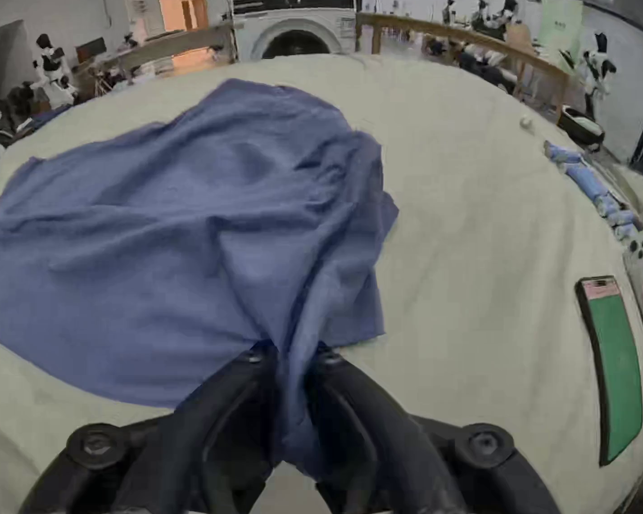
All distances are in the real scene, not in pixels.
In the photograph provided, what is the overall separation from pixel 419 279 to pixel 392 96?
0.356 metres

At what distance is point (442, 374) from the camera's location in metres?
0.121

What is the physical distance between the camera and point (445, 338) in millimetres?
134

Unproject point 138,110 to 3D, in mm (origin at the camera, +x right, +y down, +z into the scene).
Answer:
(-391, -315, 393)

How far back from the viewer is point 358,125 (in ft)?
0.947

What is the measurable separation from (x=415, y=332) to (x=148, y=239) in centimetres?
16.9

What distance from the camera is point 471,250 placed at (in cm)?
17.2

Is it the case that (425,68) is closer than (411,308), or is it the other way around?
(411,308)

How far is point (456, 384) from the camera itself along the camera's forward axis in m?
0.118

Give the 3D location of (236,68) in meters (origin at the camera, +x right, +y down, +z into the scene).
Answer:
(-0.234, -0.547, 0.578)

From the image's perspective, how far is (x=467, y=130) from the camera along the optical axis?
0.302 metres

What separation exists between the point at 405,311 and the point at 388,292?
0.052ft

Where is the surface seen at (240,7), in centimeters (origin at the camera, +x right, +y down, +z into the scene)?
(-33.3, -113.3, 74.3)

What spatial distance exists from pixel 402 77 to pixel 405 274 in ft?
1.756

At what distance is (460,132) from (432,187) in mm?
163

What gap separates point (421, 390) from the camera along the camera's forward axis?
117 millimetres

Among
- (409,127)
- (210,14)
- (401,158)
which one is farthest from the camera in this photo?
(210,14)

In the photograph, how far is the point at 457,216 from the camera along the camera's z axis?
0.193 metres

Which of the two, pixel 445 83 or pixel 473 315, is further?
pixel 445 83

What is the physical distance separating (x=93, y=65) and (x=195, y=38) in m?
3.672

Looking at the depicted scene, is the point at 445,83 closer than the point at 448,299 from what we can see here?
No

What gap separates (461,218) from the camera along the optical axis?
0.629 feet

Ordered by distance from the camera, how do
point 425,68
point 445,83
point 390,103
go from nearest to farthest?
1. point 390,103
2. point 445,83
3. point 425,68
